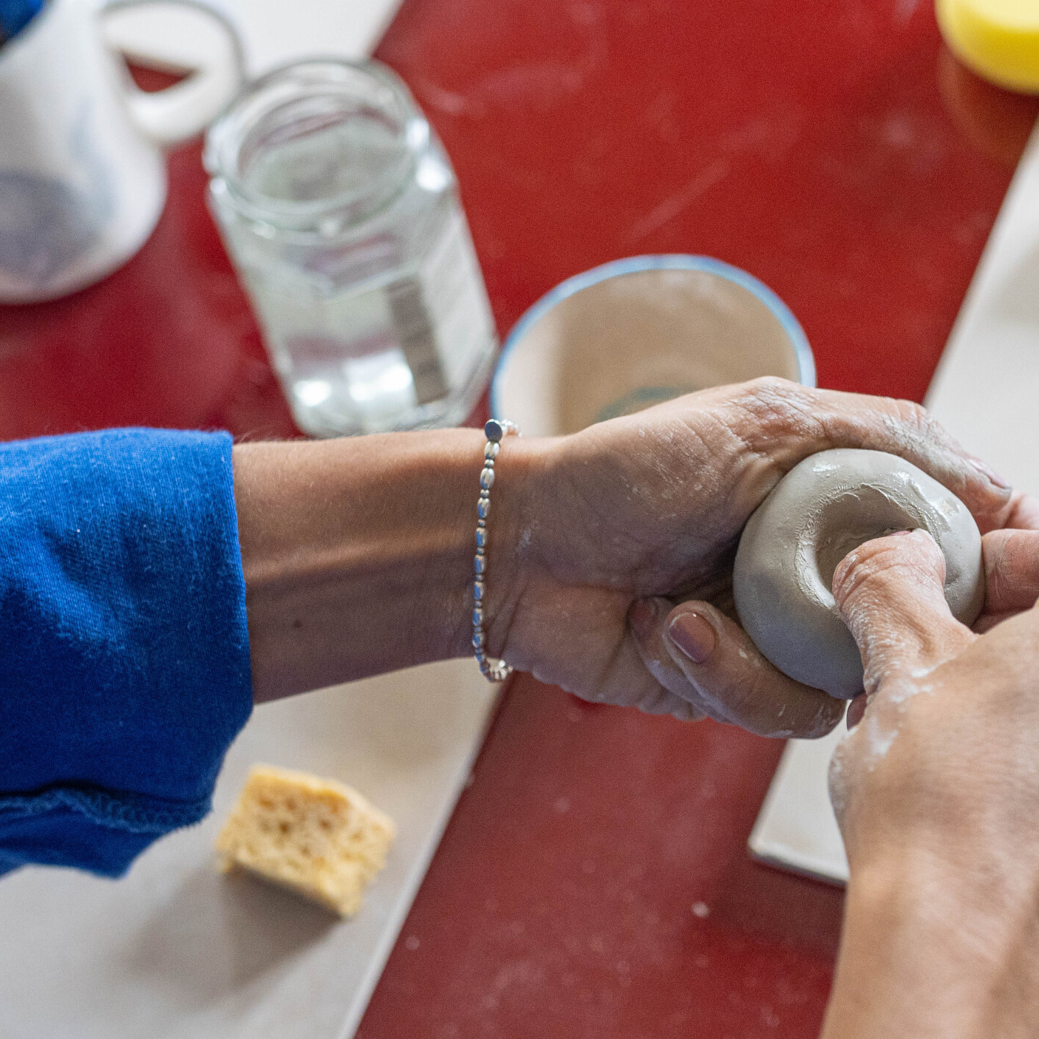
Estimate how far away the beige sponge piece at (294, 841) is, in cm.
70.6
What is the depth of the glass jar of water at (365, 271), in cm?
74.6
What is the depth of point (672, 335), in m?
0.75
